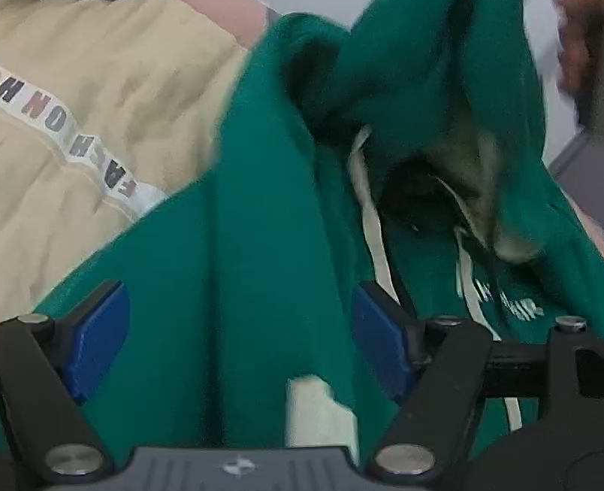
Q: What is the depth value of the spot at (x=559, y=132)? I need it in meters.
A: Close to 1.78 meters.
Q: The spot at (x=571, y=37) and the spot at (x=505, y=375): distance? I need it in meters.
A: Roughly 0.22 meters.
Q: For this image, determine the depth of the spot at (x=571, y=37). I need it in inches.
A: Its depth is about 10 inches.
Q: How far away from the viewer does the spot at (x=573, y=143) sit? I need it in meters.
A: Close to 1.81 meters.
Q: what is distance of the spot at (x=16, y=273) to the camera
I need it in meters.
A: About 0.22 meters.
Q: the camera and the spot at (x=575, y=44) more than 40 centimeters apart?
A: No
